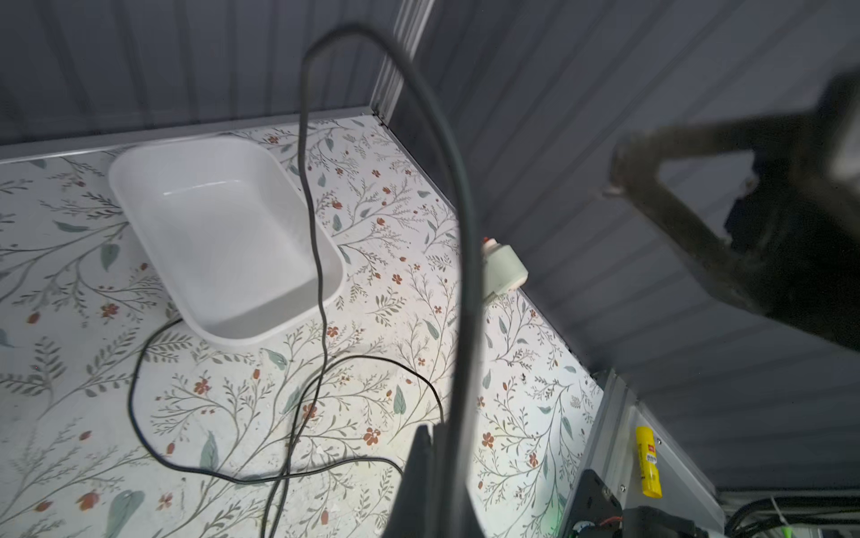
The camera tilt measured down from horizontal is 47°.
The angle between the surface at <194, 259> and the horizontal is 1°.
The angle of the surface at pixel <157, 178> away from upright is 13°.
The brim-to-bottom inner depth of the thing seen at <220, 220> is 6.2 cm.
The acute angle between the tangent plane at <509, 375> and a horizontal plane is 0°.
